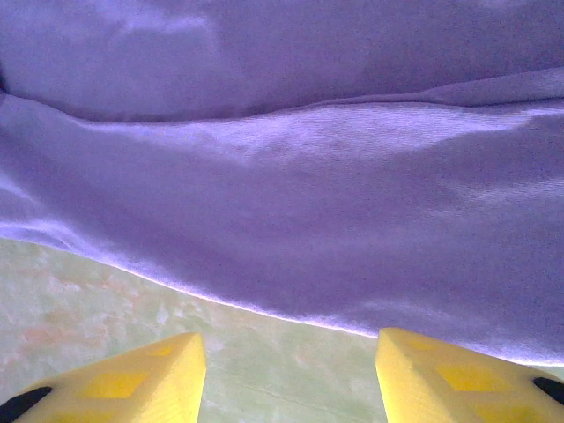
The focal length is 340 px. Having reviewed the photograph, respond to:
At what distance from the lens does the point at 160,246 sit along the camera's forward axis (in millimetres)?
190

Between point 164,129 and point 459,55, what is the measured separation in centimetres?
13.4

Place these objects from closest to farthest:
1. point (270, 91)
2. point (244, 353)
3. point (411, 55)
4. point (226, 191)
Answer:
point (411, 55), point (270, 91), point (226, 191), point (244, 353)

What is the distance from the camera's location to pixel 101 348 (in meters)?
0.245

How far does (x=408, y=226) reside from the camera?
136mm

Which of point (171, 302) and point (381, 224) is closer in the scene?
point (381, 224)

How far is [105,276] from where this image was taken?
0.223 meters

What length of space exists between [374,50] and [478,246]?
82mm

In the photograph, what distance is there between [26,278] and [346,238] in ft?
0.849

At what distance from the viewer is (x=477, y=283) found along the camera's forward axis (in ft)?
0.424

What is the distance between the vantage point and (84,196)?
0.675ft

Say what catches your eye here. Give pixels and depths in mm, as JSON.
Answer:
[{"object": "lavender t-shirt", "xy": [291, 220], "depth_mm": 156}]

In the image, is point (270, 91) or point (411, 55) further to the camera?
point (270, 91)

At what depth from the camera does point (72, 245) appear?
0.687 feet

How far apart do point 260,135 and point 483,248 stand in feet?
0.328

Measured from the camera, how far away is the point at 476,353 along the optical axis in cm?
7.3

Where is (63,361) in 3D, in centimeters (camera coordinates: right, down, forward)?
(-17.7, 12.0, 27.2)

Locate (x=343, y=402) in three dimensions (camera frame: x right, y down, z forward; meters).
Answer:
(0.029, 0.094, 0.168)
